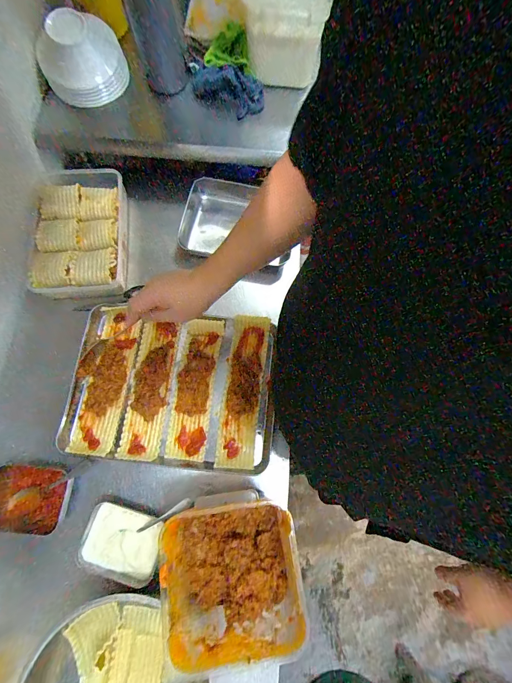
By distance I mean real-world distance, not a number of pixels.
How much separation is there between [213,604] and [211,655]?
9.0 centimetres

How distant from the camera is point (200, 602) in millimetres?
471

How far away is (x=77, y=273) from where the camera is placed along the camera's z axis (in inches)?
24.26

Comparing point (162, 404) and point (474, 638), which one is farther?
point (474, 638)

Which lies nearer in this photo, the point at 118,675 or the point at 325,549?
the point at 118,675

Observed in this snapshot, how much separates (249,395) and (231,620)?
344 mm

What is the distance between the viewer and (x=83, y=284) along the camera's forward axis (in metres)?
0.627

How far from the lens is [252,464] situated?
0.591m

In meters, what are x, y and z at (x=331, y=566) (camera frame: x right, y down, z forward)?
(0.293, 0.879, 1.212)

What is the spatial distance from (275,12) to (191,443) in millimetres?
823

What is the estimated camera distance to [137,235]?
0.709 metres

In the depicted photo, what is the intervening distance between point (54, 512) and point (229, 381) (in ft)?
1.255

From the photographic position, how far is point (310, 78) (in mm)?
690

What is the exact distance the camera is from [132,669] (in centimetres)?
48.8

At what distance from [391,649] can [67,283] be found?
163.0 cm

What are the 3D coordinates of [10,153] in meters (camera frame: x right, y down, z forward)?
(-0.503, -0.386, 0.635)

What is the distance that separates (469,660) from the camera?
1.101 m

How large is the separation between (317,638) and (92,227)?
4.892 feet

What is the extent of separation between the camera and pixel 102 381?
2.012 ft

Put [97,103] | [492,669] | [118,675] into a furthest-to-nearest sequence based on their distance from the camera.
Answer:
[492,669] → [97,103] → [118,675]

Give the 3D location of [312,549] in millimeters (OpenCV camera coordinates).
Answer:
(224, 820, 1223)

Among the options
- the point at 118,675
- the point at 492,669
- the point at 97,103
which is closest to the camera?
the point at 118,675
